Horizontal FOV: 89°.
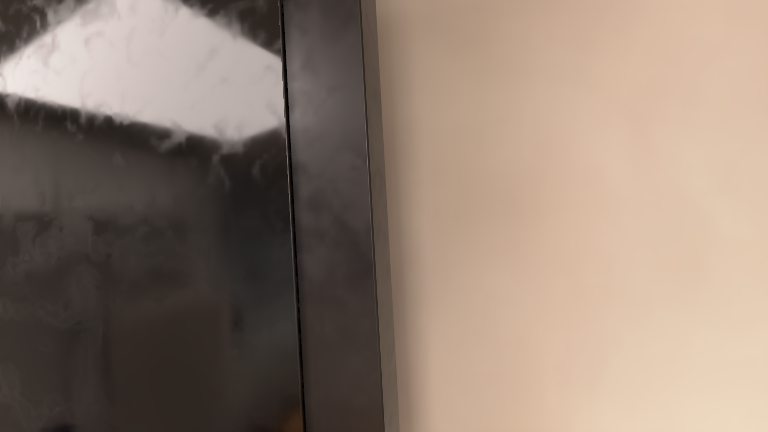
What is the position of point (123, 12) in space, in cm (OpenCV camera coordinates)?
(-25.4, -19.8, 37.9)

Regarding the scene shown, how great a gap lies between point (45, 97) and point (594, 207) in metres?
0.618

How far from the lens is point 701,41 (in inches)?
17.00

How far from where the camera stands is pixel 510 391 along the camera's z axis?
48.9cm

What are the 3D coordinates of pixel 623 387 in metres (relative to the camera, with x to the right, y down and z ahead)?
(0.280, 0.200, 0.455)

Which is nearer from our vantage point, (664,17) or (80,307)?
(80,307)

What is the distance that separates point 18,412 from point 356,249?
42.9 cm

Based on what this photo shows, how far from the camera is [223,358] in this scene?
0.350 metres

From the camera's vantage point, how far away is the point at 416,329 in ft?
1.709

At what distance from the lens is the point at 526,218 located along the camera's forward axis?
0.482 meters

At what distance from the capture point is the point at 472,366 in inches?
19.74

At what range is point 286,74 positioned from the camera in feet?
1.102

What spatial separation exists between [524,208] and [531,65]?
176mm

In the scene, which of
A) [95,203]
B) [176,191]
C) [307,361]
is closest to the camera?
[307,361]

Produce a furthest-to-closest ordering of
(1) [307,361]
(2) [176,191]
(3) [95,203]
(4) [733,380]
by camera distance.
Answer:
(4) [733,380], (3) [95,203], (2) [176,191], (1) [307,361]

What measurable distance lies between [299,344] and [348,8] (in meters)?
0.284

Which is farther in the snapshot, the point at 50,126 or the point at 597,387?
the point at 597,387

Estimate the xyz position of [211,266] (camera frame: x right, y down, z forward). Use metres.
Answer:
(-0.157, 0.046, 0.353)

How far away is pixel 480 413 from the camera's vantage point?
1.637ft

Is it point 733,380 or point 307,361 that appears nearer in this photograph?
point 307,361

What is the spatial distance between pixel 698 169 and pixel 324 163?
41.4 cm

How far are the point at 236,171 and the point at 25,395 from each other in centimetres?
35.3

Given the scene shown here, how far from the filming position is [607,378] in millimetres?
459
